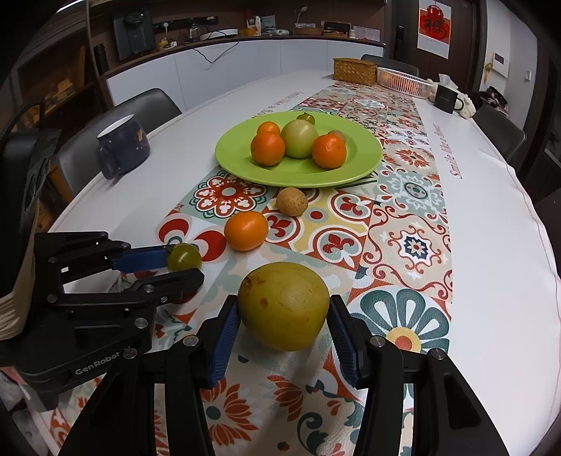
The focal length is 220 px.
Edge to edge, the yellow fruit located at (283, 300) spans forty-four millimetres.
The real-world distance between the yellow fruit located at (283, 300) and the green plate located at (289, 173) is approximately one hundred sixty millimetres.
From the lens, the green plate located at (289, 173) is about two hundred twenty millimetres away.
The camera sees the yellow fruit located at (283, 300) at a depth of ninety-three millimetres.
